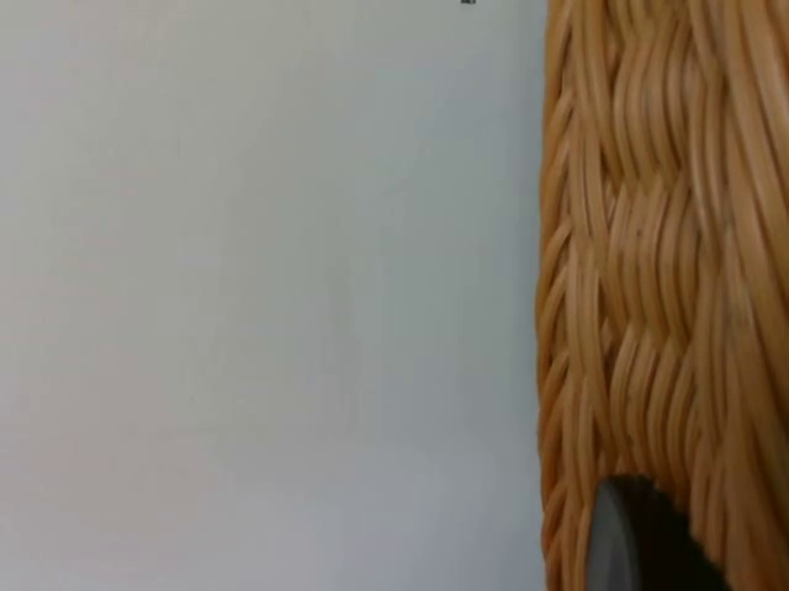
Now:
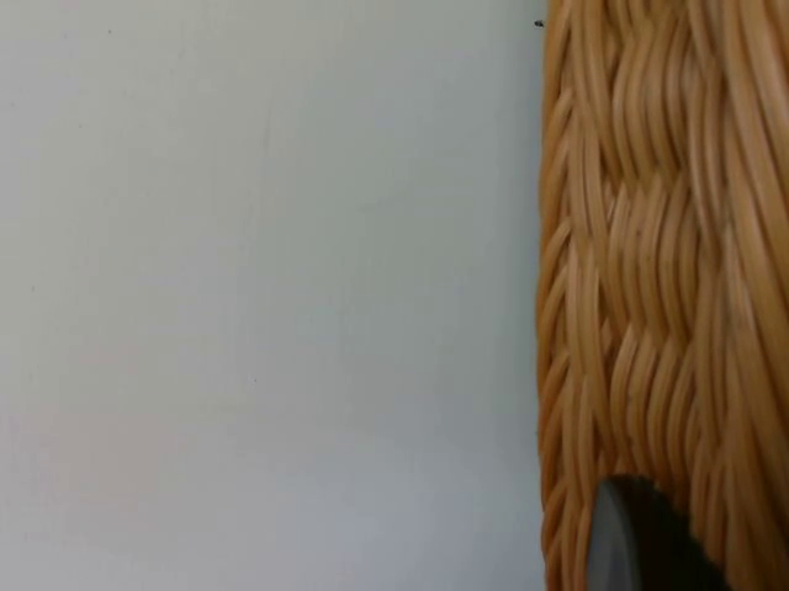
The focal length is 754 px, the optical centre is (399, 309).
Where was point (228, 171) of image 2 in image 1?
[142, 182]
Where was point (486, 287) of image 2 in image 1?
[437, 276]
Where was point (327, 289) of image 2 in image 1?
[264, 295]
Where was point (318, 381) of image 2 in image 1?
[263, 391]
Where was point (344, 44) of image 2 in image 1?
[258, 35]
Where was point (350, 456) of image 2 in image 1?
[305, 465]
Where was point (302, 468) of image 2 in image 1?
[254, 483]
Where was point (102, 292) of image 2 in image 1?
[15, 323]
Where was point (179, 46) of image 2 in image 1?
[74, 54]
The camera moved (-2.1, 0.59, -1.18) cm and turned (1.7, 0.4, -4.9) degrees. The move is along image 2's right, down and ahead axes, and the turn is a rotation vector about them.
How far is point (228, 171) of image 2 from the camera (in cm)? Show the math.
In image 1: (142, 182)
Lens distortion: small
With the camera's turn undone = (142, 182) rotated by (-1.7, -0.4, 4.9) degrees = (148, 183)
Shift in x = 148 - 228 = -80 px
Pixels from centre = 148 - 399 = -251 px
Depth = (focal length * move right - pixels from centre * move ahead) / shift = (754 * (-2.1) - (-251) * (-1.18)) / (-80) = (-1583.4 - 296.18) / (-80) = -1879.58 / (-80) = 23.5 cm
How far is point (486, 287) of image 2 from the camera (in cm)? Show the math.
In image 1: (437, 276)
Lens distortion: small
With the camera's turn undone = (437, 276) rotated by (-1.7, -0.4, 4.9) degrees = (433, 302)
Shift in x = 433 - 486 = -53 px
Pixels from centre = 433 - 399 = 34 px
Depth = (focal length * move right - pixels from centre * move ahead) / shift = (754 * (-2.1) - 34 * (-1.18)) / (-53) = (-1583.4 - (-40.12)) / (-53) = -1543.28 / (-53) = 29.1 cm
